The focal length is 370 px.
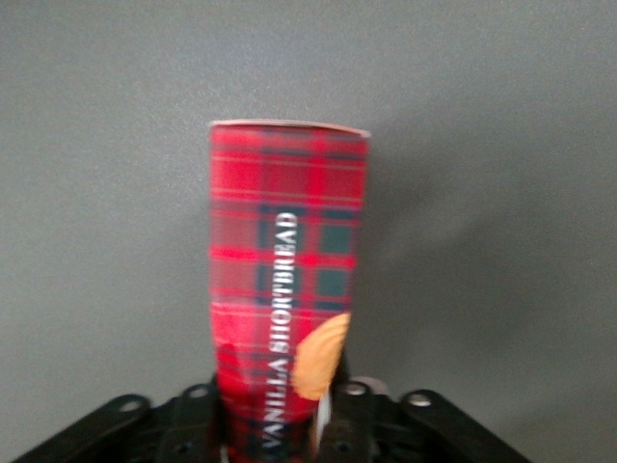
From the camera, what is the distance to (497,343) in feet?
0.666

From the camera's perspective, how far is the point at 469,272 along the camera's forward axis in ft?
0.643

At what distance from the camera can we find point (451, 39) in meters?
0.173

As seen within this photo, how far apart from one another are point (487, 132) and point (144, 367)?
0.734ft

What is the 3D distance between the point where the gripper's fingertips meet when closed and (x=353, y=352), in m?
0.058

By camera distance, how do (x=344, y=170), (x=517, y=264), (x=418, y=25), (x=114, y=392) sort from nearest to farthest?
(x=344, y=170) < (x=418, y=25) < (x=517, y=264) < (x=114, y=392)

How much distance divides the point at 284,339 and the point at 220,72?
0.444 ft

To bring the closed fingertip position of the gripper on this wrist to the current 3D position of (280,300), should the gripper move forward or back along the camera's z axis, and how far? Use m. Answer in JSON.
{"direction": "back", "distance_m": 0.058}

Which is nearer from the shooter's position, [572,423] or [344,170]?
[344,170]

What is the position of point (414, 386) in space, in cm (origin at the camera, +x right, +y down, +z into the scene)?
(5.8, 8.5, 21.0)

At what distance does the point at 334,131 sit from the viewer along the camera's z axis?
9.7 cm

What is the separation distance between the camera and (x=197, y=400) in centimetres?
11.1

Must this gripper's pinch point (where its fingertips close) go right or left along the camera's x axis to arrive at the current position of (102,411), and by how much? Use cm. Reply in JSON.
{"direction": "left", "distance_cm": 4.7}

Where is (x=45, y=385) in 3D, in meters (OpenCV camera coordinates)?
(-0.156, 0.087, 0.218)

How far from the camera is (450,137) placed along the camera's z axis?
18.2 centimetres

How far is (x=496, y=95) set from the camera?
0.177 m

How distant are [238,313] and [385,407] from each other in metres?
0.053

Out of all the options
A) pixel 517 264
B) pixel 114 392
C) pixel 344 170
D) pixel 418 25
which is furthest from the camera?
pixel 114 392

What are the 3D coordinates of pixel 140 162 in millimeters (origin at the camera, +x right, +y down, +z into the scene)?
(-87, -38, 191)

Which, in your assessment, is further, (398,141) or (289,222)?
(398,141)

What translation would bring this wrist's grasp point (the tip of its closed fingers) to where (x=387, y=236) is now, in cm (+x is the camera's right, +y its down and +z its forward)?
(5.1, -5.2, 3.0)

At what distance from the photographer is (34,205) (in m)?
0.197

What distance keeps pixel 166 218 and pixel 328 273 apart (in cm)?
12.4

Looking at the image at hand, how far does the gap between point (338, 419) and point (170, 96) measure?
16.4 cm

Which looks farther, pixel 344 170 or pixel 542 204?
pixel 542 204

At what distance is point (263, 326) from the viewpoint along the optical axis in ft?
0.352
